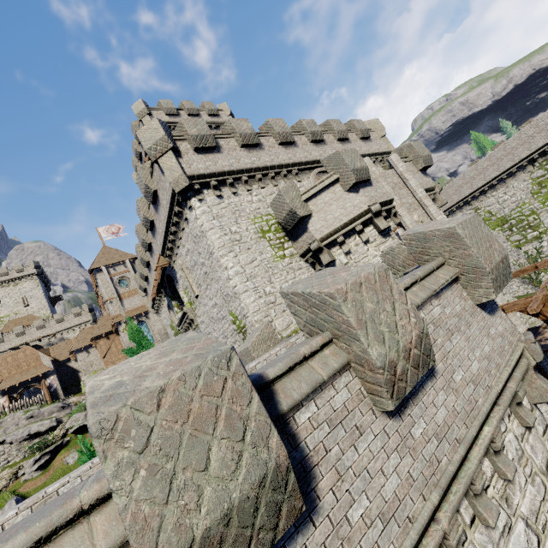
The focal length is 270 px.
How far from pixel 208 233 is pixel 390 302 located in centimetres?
1109

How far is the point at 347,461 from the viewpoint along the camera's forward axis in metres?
3.42

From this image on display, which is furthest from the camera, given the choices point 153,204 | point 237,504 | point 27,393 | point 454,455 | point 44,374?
point 27,393

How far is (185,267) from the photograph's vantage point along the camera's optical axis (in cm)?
1775

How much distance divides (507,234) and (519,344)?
115 feet

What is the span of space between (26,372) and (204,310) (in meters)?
36.9

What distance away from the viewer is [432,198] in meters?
16.8

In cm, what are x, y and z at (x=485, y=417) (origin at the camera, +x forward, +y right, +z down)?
(468, 360, 245)

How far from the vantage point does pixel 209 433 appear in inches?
97.1

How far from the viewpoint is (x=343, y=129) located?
21656mm

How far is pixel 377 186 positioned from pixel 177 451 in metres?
14.9

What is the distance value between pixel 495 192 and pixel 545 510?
121 ft

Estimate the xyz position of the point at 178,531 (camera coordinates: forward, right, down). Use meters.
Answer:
(2.11, -0.73, 1.98)

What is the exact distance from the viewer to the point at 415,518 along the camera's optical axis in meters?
3.48

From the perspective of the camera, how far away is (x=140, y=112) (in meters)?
28.3

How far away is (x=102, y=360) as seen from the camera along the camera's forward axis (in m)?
39.2

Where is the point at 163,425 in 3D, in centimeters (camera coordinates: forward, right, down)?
(235, -95, 130)

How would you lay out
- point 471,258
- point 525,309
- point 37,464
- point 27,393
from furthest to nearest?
1. point 27,393
2. point 37,464
3. point 525,309
4. point 471,258

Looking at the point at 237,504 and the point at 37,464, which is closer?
the point at 237,504

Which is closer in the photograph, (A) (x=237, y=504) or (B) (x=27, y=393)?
(A) (x=237, y=504)

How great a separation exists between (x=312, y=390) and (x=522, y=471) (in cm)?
517

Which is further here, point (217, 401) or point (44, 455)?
point (44, 455)

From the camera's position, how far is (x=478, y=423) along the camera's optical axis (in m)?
4.55
